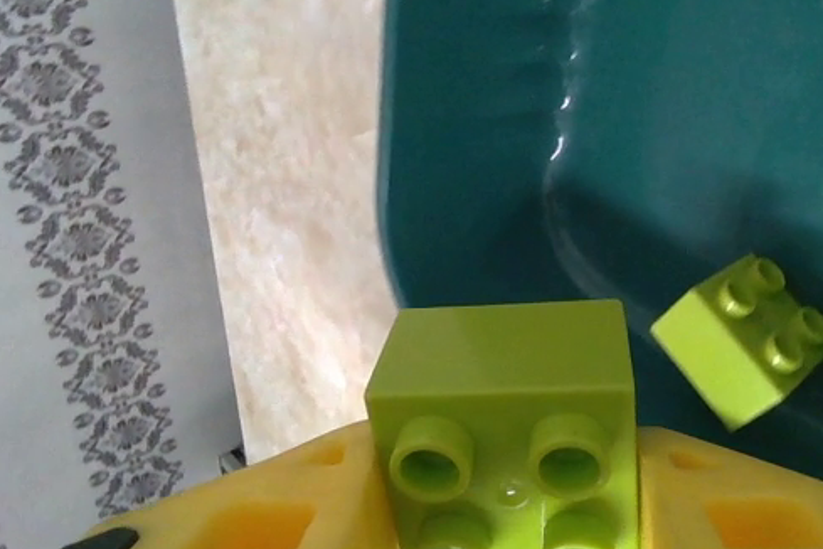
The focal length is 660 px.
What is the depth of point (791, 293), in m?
0.18
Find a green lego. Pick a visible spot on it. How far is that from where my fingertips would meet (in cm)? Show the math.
Where the fingertips would meet: at (511, 457), depth ≈ 9.3 cm
Green lego: at (500, 406), depth ≈ 8.0 cm
Forward = object depth − fingertip depth = 8.0 − 9.3 = -1.3 cm
Right of the fingertips ≈ -0.1 cm
Down from the fingertips ≈ -1.1 cm
Distance = √(forward² + right² + down²) = √((-1.3)² + (-0.1)² + (-1.1)²) = 1.7 cm
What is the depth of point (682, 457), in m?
0.08
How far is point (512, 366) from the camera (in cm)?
8.4
